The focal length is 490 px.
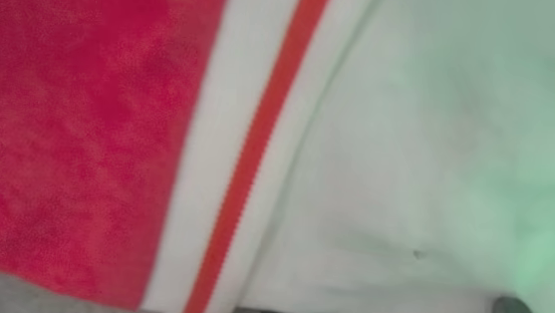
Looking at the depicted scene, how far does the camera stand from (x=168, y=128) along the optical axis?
10.1cm

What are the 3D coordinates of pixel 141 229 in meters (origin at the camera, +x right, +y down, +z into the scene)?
(-0.026, 0.015, 0.105)

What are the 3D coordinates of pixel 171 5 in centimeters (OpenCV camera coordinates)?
(-1.8, -2.6, 9.8)

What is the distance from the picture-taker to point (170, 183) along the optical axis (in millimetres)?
102

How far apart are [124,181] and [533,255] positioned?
3.27 inches

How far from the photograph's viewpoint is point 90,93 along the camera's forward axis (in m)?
0.104

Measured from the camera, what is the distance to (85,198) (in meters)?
0.107

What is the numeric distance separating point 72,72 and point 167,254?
0.038 meters

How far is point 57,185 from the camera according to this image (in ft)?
0.352

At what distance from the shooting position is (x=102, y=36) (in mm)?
102

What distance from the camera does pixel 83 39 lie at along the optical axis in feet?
0.338

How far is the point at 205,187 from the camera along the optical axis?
0.101m

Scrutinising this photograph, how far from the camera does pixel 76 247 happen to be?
10.8 centimetres

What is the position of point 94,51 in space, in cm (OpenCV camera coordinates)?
(-3.3, -1.9, 10.3)
